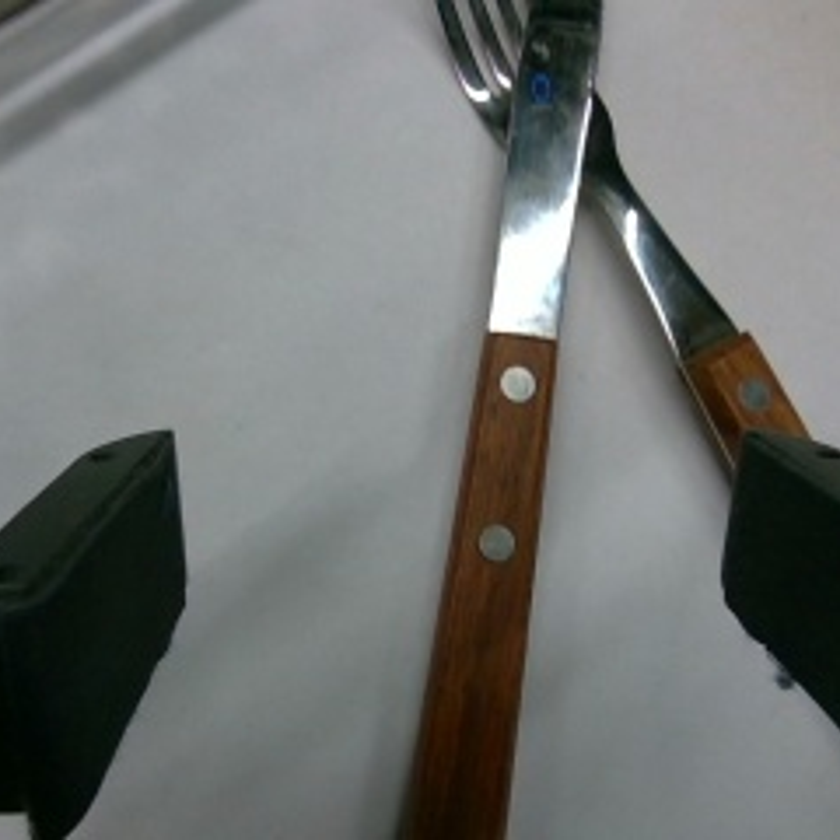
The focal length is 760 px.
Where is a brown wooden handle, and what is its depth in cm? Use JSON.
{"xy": [474, 677], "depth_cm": 12.3}
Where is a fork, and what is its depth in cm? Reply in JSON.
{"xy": [743, 400], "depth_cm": 13.1}
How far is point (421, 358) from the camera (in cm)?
14.2
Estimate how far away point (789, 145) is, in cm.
15.7
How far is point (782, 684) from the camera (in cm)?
13.5
